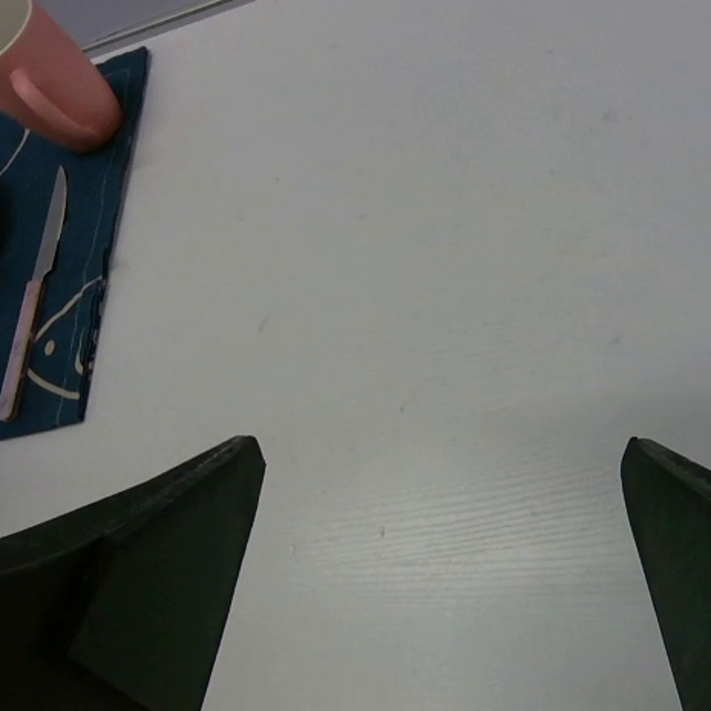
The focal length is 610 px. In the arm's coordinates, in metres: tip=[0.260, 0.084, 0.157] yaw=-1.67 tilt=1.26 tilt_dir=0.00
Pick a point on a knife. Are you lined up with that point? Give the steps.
Knife: pixel (8, 402)
Going straight down, the gripper lands at: (538, 529)
Offset right in the picture ~ -0.370 m
Offset up in the picture ~ 0.099 m
Picture right, in the arm's axes = (cos(yaw), sin(yaw)) = (cos(-1.67), sin(-1.67)) = (-0.099, -0.995)
Picture up, in the arm's axes = (-sin(yaw), cos(yaw)) = (0.995, -0.099)
Move = offset right * picture right + offset up * picture up = -0.370 * (-0.099, -0.995) + 0.099 * (0.995, -0.099) = (0.135, 0.358) m
Target = tip + move = (0.260, 0.084) + (0.135, 0.358) = (0.395, 0.442) m
Distance to move = sqrt(0.135**2 + 0.358**2) = 0.383 m
Lined up (within 0.02 m)? 0.383 >= 0.02, so no
